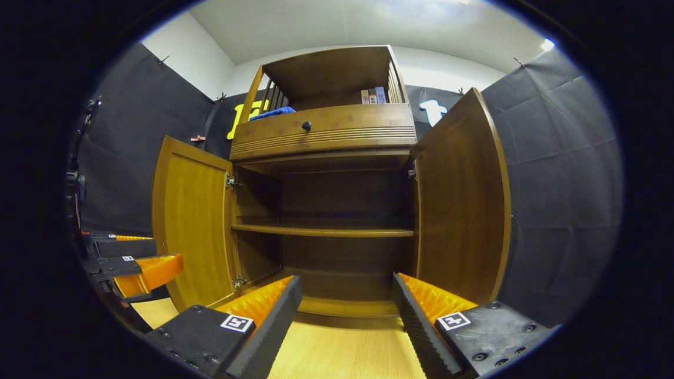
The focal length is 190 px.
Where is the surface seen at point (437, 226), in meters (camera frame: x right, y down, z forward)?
(0.187, 0.077, 0.307)

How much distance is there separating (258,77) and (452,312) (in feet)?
3.05

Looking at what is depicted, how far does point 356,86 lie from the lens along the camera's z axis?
0.85m

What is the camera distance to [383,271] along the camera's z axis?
784 millimetres

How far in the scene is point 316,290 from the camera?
61.9cm

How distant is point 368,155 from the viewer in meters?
0.48

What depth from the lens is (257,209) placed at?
68.3 cm

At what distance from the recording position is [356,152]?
476 mm

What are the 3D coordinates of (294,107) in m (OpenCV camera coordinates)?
(-0.249, -0.543, 0.978)

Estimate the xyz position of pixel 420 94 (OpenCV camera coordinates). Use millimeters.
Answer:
(586, -779, 1087)

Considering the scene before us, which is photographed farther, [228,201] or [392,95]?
[392,95]

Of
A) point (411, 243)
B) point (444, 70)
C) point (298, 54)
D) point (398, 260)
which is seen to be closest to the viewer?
point (411, 243)

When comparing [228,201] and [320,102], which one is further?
[320,102]

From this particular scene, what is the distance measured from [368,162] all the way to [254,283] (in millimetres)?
652

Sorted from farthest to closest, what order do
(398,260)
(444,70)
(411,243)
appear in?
(444,70) → (398,260) → (411,243)

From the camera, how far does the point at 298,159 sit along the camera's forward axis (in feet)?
1.70

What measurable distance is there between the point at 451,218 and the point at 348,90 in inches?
36.81

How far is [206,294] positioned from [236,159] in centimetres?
46.3

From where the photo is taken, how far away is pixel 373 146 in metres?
0.46

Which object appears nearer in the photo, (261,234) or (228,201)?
(228,201)

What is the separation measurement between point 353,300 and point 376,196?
0.50 metres

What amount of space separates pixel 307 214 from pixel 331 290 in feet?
1.32

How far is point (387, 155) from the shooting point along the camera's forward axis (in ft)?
1.56
